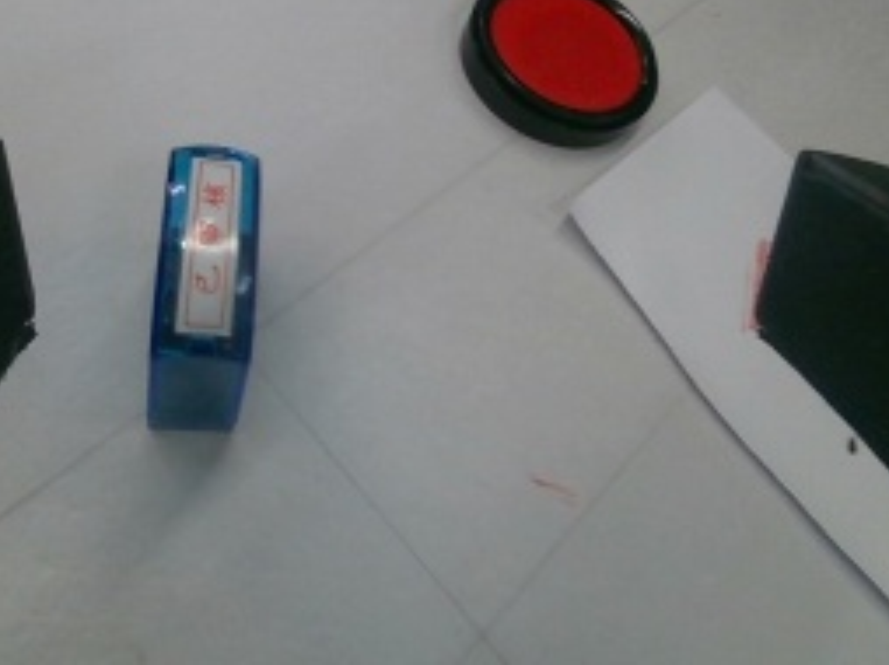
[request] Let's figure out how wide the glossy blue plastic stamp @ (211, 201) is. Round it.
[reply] 2 centimeters
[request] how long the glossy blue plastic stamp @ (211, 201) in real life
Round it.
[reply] 6 centimeters
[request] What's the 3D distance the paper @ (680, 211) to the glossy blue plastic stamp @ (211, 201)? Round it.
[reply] 17 centimeters
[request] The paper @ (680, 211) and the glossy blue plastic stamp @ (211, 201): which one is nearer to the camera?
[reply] The glossy blue plastic stamp
